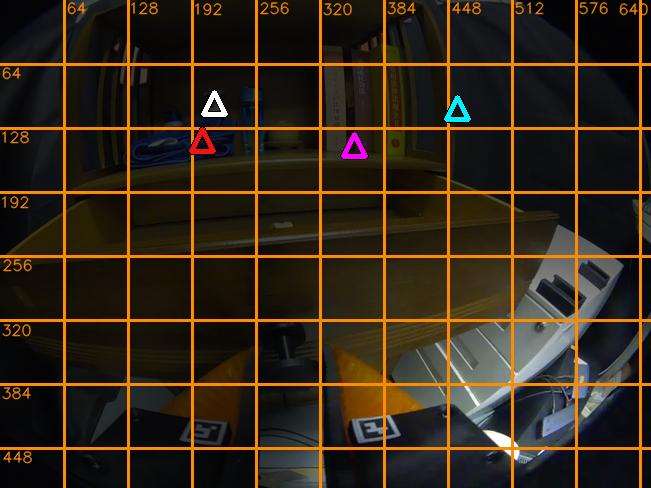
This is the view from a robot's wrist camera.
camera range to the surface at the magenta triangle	50.7 centimeters
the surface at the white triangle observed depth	50.0 centimeters
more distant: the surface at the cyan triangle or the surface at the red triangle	the surface at the cyan triangle
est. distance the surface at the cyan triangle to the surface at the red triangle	105.2 centimeters
